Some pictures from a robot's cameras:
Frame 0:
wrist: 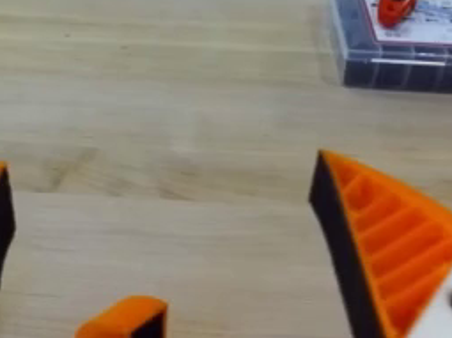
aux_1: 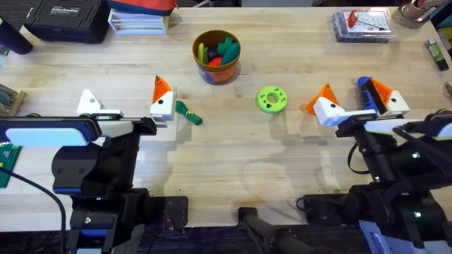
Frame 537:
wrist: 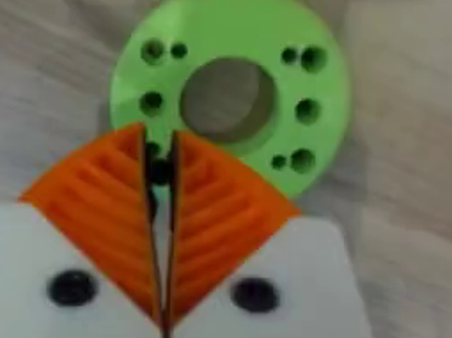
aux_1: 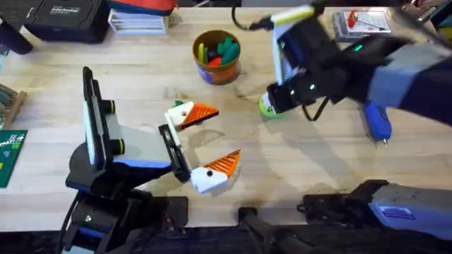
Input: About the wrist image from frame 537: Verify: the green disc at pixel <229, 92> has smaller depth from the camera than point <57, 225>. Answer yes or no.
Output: no
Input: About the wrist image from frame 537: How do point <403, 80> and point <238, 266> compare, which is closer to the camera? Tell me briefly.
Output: Point <238, 266>, by the look of it.
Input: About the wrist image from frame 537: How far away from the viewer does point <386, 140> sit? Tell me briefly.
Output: Depth: 27.5 centimetres.
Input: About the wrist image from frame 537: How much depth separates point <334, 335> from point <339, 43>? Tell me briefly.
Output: By about 13.5 centimetres.
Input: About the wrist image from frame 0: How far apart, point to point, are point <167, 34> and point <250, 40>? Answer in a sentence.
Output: It comes to 7.3 centimetres.
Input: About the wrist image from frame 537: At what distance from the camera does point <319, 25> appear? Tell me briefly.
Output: 23.8 centimetres or so.
